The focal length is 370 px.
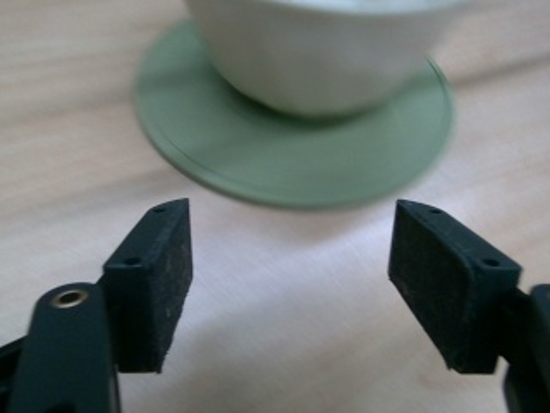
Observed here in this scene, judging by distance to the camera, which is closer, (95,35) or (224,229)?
(224,229)

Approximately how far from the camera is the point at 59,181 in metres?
0.148

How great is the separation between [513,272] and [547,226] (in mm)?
113

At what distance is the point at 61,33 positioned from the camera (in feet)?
0.672

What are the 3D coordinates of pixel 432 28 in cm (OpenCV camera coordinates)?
(5.1, -5.8, 12.3)

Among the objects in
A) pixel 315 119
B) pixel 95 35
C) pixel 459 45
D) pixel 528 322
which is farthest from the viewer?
pixel 459 45

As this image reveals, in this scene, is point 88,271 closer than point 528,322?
No

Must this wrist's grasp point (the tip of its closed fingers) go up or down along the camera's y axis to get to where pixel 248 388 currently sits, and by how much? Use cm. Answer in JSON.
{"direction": "down", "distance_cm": 4.7}

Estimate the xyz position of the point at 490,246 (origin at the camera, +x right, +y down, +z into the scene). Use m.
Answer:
(0.042, 0.008, 0.075)

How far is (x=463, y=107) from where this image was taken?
195mm

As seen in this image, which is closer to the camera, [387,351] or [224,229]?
[387,351]

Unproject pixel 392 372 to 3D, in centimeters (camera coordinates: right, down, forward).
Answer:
(3.7, 5.2, 11.9)

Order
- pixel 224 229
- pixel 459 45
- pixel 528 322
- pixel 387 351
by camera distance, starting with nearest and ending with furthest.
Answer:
pixel 528 322 < pixel 387 351 < pixel 224 229 < pixel 459 45

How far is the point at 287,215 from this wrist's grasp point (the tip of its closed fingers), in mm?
35

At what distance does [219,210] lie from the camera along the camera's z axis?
0.483 feet

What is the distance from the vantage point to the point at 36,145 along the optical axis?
158 millimetres

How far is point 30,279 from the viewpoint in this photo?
0.124 metres

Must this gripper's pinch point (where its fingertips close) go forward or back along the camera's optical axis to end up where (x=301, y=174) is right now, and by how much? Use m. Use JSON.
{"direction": "forward", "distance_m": 0.042}

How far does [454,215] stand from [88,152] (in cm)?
15.7

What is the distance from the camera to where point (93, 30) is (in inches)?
8.24

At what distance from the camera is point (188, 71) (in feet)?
0.615

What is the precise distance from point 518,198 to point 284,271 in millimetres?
108

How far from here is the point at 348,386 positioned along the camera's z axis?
0.378ft

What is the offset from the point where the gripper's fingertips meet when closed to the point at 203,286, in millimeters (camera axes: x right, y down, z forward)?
(-28, 20, 15)

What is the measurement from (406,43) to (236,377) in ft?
0.392

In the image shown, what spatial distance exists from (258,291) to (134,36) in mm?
166

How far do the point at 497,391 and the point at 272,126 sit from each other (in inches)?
5.01
